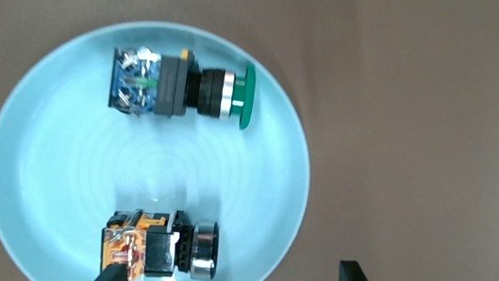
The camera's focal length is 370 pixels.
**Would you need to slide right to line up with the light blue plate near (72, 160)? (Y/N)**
N

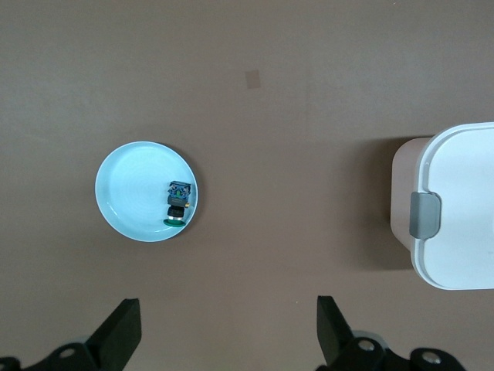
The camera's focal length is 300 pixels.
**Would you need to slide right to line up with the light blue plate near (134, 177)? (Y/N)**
N

